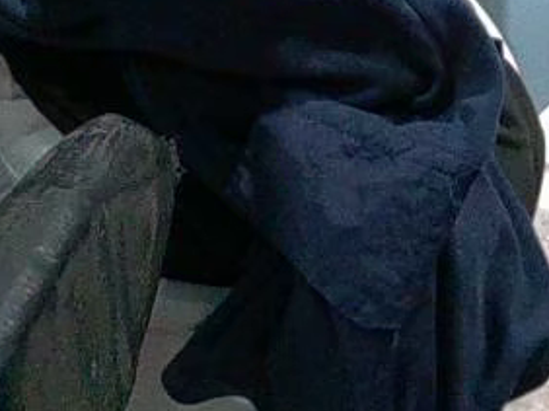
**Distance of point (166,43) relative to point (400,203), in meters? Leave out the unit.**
0.098

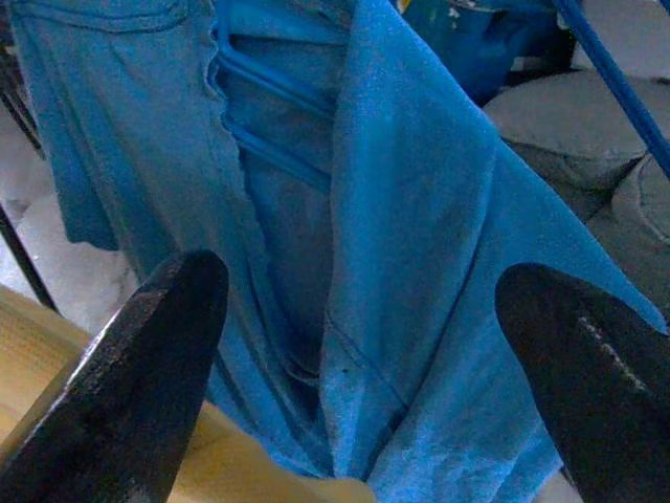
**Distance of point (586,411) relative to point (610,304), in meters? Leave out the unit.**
0.019

